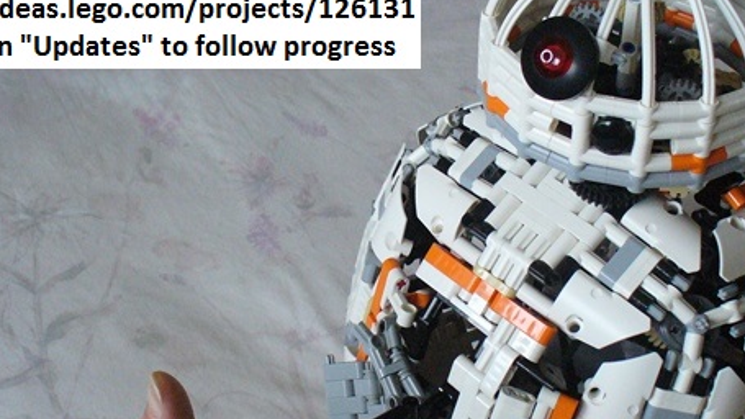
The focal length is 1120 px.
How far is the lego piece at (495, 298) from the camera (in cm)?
49.3
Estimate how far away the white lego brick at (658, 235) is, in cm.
46.5
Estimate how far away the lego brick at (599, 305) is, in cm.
45.9
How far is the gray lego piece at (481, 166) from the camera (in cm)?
50.0
